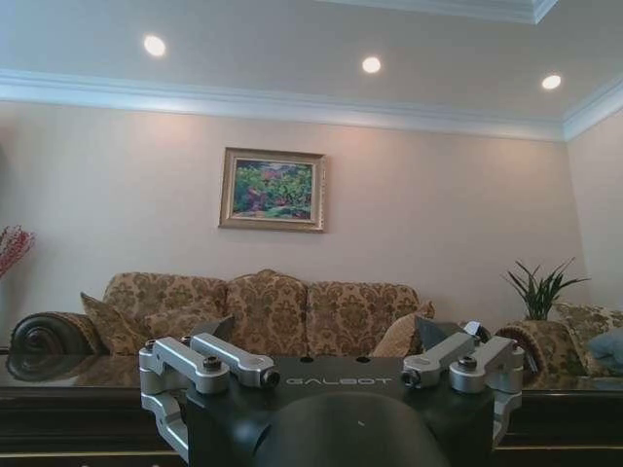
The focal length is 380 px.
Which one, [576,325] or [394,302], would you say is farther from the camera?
[394,302]

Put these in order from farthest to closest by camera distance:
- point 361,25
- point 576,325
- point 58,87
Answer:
point 58,87 > point 361,25 > point 576,325

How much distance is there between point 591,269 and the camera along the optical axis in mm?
3019

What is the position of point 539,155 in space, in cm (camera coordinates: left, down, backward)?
(-203.6, -71.3, -330.3)

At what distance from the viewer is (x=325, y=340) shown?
2.360 metres

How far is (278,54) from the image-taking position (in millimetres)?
2685

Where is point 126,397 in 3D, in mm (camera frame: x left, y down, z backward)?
(293, 261, -614)

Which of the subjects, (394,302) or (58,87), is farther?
(58,87)

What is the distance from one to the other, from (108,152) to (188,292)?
1339 millimetres

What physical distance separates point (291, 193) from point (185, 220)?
0.818m

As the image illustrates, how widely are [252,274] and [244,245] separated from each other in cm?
28.8

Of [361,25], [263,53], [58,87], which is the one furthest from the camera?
[58,87]

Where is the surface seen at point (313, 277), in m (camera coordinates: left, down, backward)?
(-0.053, 0.303, -2.809)

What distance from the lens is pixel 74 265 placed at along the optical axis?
2.642 meters

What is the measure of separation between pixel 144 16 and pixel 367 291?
2.256 meters

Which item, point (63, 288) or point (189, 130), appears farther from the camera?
point (189, 130)

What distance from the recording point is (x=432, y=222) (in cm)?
302.3

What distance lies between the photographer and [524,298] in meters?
2.734

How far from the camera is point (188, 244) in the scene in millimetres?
2770

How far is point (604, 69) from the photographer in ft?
9.045

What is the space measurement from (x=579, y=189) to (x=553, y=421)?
319.4cm

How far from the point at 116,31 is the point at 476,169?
9.465 feet

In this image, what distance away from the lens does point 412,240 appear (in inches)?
116.75
